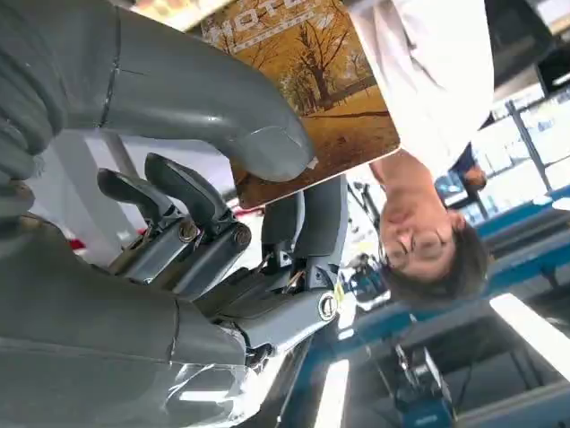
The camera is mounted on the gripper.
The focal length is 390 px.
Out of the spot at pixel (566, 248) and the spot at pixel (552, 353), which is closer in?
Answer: The spot at pixel (552, 353)
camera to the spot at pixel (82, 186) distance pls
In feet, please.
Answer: About 4.6 feet
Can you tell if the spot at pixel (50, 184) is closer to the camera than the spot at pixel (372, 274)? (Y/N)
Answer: Y
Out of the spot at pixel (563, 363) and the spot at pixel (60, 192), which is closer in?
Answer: The spot at pixel (60, 192)
